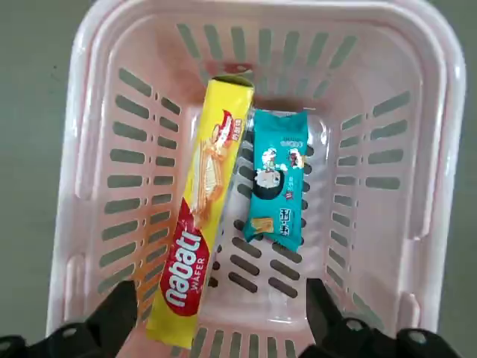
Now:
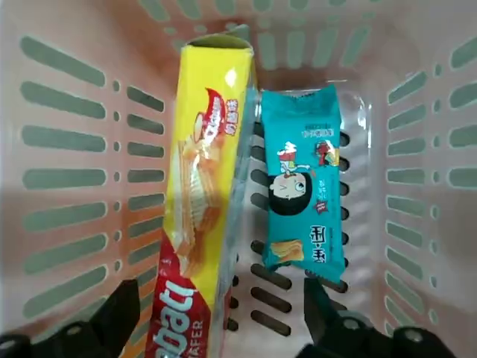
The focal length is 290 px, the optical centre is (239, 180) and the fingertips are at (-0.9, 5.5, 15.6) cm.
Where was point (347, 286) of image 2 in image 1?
[301, 258]
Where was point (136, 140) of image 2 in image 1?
[162, 135]
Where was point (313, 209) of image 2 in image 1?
[283, 196]
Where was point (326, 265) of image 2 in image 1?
[288, 239]
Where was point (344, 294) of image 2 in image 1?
[299, 264]
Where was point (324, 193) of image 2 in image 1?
[292, 186]
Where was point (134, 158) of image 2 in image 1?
[160, 148]
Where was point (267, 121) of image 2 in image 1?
[257, 132]
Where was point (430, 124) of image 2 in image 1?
[360, 148]
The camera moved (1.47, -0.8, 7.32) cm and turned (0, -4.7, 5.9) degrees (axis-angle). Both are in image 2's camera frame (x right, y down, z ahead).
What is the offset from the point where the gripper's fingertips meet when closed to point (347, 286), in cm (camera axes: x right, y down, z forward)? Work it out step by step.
Same point in image 1: (301, 258)
Lens distortion: small
Corrected for the turn = (301, 258) rotated by (0, 4.7, -5.9) degrees = (334, 252)
Disparity in y = 252 - 286 = -34 px
Pixels from centre = 252 - 180 = 72 px
Depth = (focal length × move down - pixels from centre × move ahead) / disparity = (290 × (-0.8) - 72 × 7.32) / (-34) = (-232 - 527.04) / (-34) = -759.04 / (-34) = 22.3 cm
Right of the camera = (x - centre x) × depth / focal length = (347 - 239) × 22.3 / 290 = 8.3 cm
Down from the camera = (y - centre y) × depth / focal length = (286 - 180) × 22.3 / 290 = 8.2 cm
Offset = (right, down, depth) - fingertips = (8.3, 8.2, 22.3) - (-0.9, 5.5, 15.6) = (9.2, 2.7, 6.7) cm
Between the fingers? no
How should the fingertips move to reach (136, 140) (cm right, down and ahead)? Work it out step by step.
Same point in image 1: (162, 135)
Lens distortion: small
Corrected for the turn = (162, 135) rotated by (0, 4.7, -5.9) degrees = (183, 143)
Disparity in x = 183 - 136 = 47 px
Pixels from centre = 183 - 239 = -56 px
Depth = (focal length × move right - pixels from centre × move ahead) / disparity = (290 × 1.47 - (-56) × 7.32) / 47 = (426.3 - (-409.92)) / 47 = 836.22 / 47 = 17.8 cm
Right of the camera = (x - centre x) × depth / focal length = (136 - 239) × 17.8 / 290 = -6.3 cm
Down from the camera = (y - centre y) × depth / focal length = (140 - 180) × 17.8 / 290 = -2.5 cm
Offset = (right, down, depth) - fingertips = (-6.3, -2.5, 17.8) - (-0.9, 5.5, 15.6) = (-5.4, -8.0, 2.2) cm
Between the fingers? no
